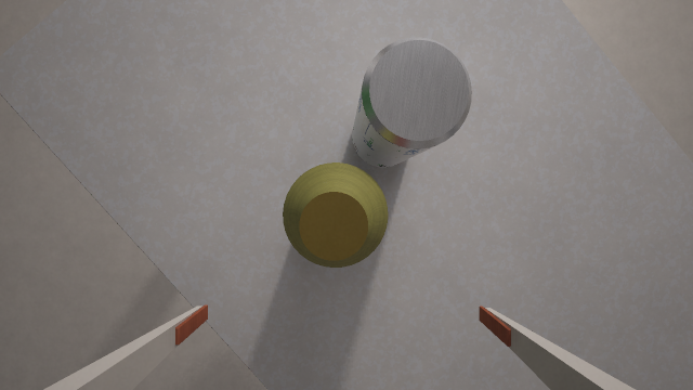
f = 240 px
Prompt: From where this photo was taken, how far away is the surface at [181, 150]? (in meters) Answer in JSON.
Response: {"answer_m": 0.257}

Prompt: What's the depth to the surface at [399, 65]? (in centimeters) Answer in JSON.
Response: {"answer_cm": 14.1}

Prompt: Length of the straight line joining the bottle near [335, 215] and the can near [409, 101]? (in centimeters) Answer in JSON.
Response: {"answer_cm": 8.3}

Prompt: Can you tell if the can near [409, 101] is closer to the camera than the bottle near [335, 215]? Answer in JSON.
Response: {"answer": false}

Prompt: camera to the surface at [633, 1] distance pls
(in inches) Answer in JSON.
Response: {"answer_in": 45.0}

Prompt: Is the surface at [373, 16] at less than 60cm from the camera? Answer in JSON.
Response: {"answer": true}

